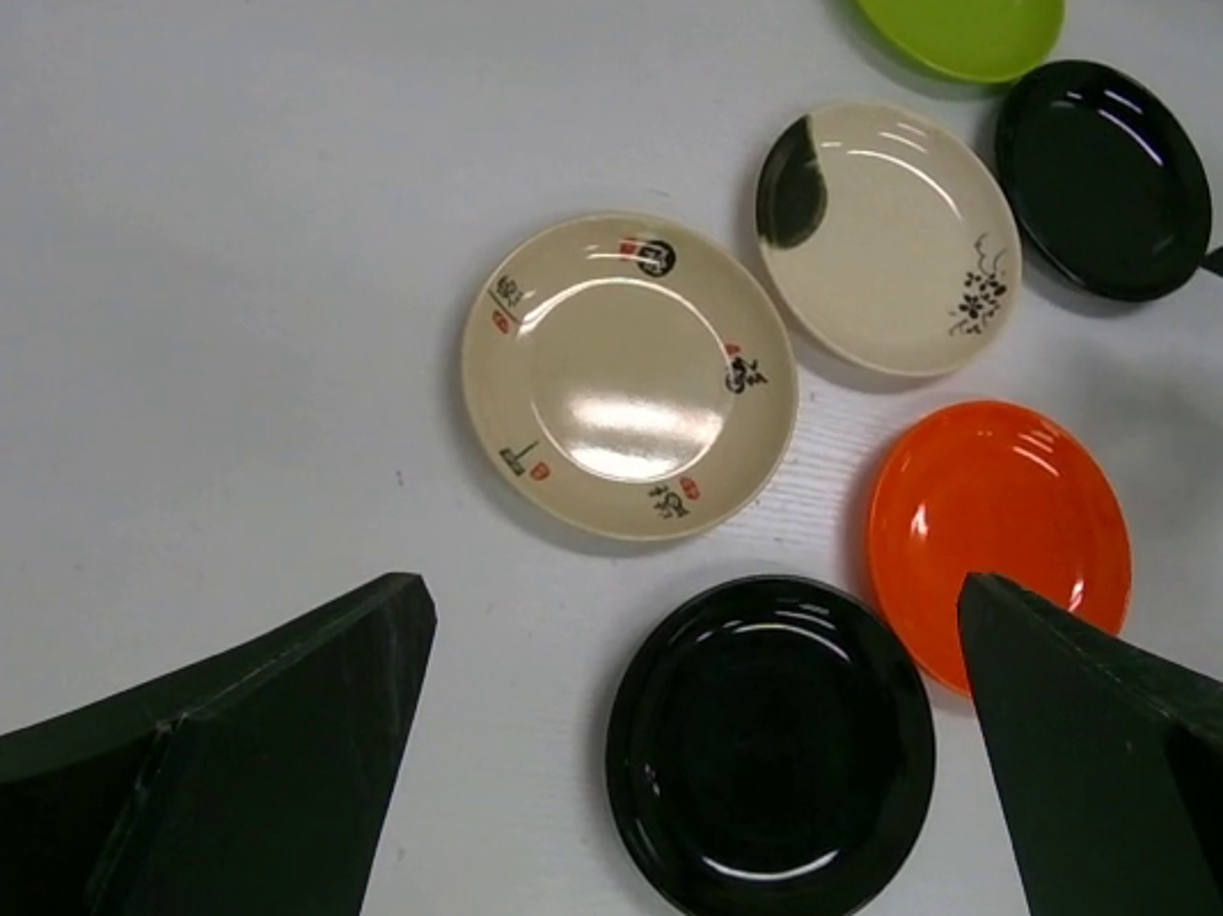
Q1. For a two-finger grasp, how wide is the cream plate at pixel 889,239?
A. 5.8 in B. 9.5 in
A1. A

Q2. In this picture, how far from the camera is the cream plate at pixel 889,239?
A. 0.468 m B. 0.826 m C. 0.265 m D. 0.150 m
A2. A

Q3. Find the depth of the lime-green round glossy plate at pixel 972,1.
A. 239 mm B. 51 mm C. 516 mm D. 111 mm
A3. C

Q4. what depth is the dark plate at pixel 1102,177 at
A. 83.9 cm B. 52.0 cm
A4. B

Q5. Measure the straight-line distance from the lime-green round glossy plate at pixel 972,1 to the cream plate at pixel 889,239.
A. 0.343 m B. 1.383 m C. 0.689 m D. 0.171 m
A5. D

